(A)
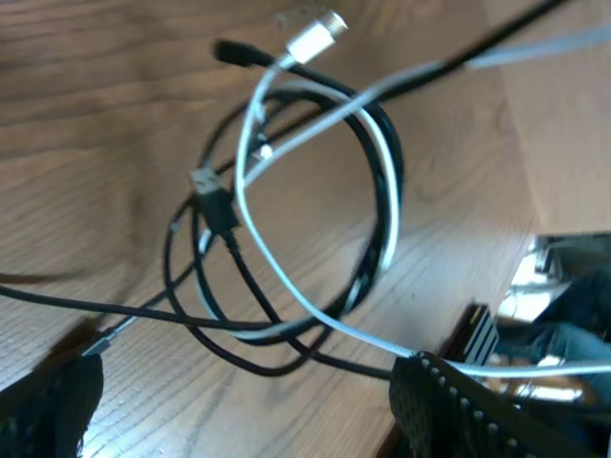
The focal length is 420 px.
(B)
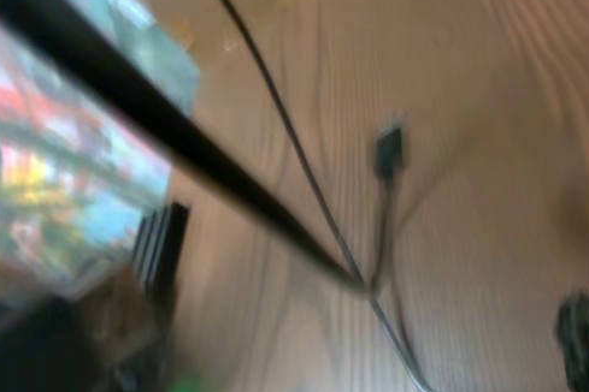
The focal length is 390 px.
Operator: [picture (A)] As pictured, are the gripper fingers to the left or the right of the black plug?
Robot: right
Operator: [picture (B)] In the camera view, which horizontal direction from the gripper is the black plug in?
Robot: right
